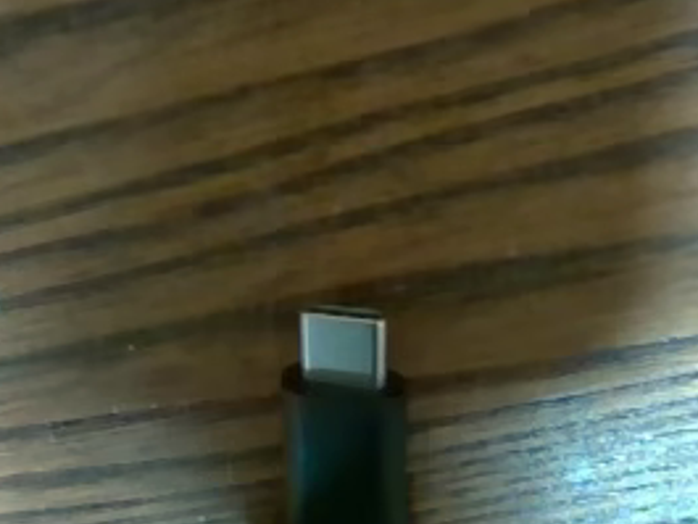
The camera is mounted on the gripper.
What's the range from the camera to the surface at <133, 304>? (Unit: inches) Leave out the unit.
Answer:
3.5
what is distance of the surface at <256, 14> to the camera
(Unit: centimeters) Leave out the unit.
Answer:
7.6
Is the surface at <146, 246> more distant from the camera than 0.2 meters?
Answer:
Nope.
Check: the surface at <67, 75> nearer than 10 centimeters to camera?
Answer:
Yep.
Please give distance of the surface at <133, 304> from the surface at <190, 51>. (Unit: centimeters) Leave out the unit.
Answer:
2.7
